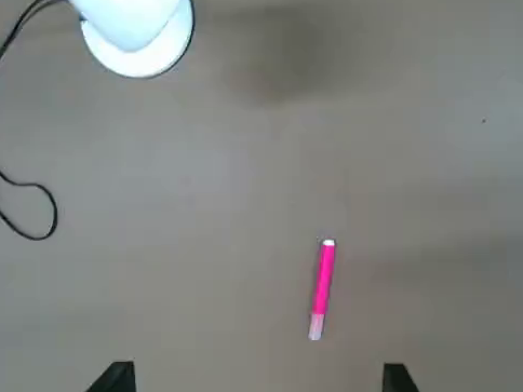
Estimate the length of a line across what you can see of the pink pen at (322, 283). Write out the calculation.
True span ≈ 13.3 cm
Edge pixels: (315, 339), (329, 238)
Span in the image = sqrt((329 - 315)^2 + (339 - 238)^2) = 102 px
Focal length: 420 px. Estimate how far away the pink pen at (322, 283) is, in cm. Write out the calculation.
Depth = focal length * true span / span in the image = 420 * 13.3 / 102 = 54.8 cm
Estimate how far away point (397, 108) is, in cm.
51.0
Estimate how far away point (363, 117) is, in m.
0.515
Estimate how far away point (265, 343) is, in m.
0.559
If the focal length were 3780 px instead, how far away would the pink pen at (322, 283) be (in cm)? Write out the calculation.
Depth = focal length * true span / span in the image = 3780 * 13.3 / 102 = 492.9 cm
